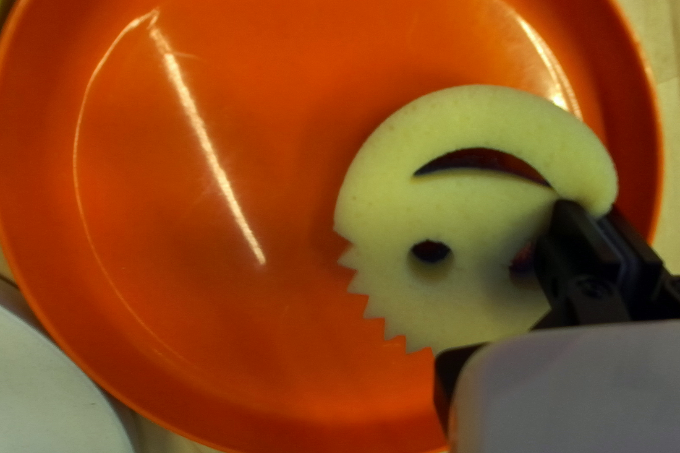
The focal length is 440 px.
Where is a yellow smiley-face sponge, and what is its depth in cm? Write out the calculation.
Pixel: (470, 209)
Endpoints: (387, 338), (536, 95)
Apparent size = sqrt((536 - 387)**2 + (338 - 95)**2) = 285 px
Physical size ~ 10.3 cm
Depth = focal length * physical size / apparent size = 440 * 10.3 / 285 = 15.9 cm
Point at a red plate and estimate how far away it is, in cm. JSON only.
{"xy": [252, 336], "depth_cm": 21.1}
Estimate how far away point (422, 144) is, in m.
0.14
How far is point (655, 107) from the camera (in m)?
0.16
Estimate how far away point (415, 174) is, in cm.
14.6
